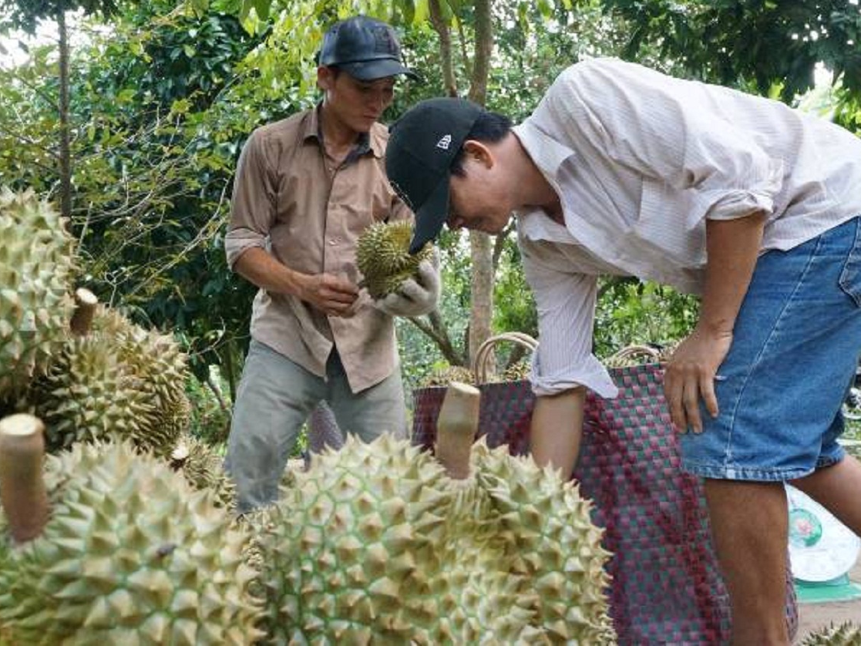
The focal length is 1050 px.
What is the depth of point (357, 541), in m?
1.029
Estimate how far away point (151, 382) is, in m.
1.548
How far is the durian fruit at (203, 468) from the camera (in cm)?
158.8
